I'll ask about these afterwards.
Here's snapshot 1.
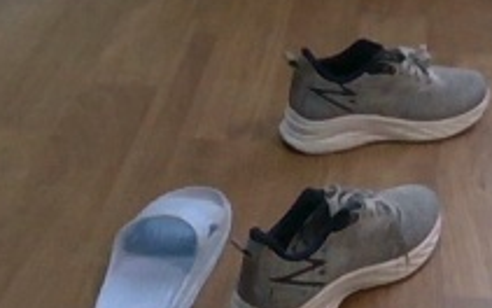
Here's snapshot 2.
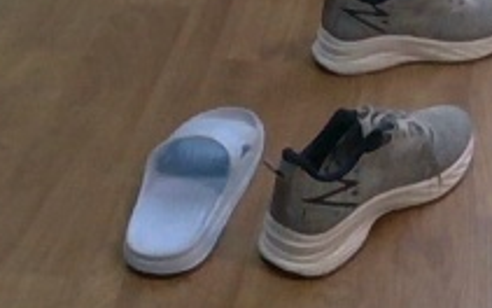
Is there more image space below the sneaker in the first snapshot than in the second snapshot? no
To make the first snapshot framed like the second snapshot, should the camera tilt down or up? down
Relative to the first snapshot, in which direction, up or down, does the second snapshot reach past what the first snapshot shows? down
